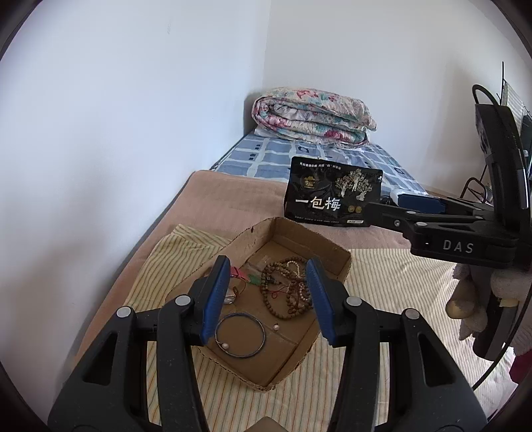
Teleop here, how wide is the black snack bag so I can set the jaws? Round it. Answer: I'd put it at 15 cm.
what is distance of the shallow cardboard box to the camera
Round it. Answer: The camera is 35 cm from the shallow cardboard box.
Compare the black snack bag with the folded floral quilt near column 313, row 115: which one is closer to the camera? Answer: That would be the black snack bag.
